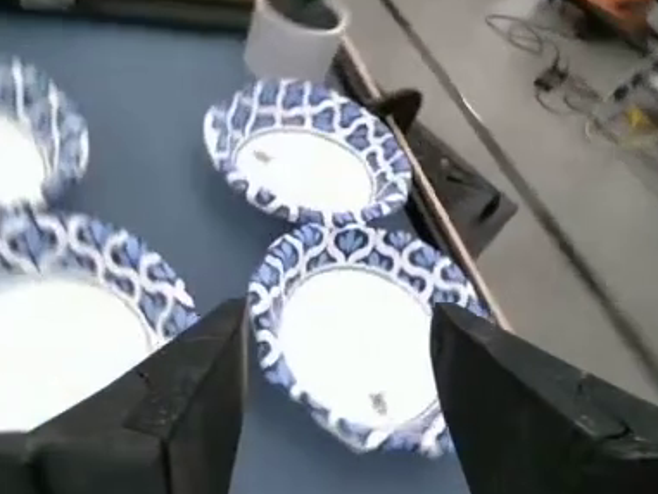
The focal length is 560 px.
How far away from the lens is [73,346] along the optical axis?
36.1 centimetres

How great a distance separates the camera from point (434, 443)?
374 millimetres

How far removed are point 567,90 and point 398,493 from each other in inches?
127.63

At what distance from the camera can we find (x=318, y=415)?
35.7 centimetres

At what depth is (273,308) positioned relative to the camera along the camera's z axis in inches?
15.52

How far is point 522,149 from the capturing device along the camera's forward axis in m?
2.59

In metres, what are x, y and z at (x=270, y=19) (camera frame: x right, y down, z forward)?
(-0.065, -0.248, 0.593)

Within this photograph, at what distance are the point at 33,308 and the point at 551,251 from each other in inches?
81.65

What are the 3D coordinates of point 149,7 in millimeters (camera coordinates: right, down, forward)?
(-221, -295, 656)

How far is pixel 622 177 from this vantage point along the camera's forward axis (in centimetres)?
271.4

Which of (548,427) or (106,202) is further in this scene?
(106,202)

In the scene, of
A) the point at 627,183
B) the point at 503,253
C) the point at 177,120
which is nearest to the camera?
the point at 177,120

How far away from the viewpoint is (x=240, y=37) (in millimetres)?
696

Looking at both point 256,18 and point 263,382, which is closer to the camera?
point 263,382

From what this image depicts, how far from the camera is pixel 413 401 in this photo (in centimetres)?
42.4

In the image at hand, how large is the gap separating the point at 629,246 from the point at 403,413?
226.1cm

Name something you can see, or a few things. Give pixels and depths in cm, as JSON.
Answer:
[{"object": "patterned bowls", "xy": [310, 158], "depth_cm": 56.3}]

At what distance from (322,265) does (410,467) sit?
16.1 cm
